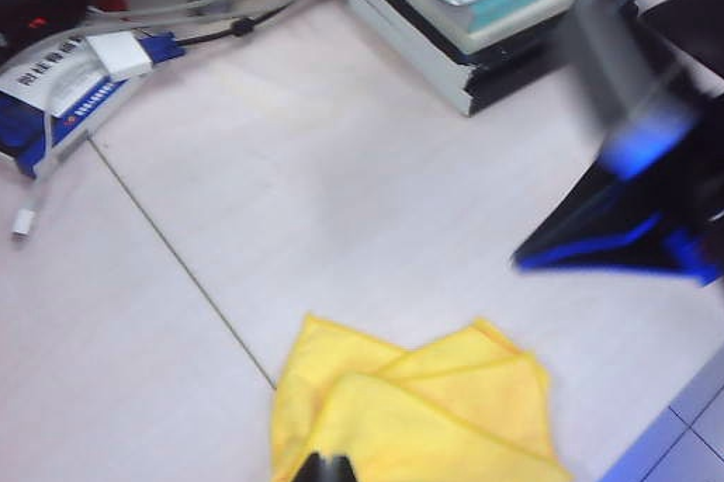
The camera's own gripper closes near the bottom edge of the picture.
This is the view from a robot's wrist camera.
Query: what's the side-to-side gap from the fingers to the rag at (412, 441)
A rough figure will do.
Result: 2 centimeters to the right.
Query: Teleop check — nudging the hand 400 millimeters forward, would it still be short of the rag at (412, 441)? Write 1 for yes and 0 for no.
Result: 0
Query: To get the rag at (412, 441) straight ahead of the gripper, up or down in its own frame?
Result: Down.
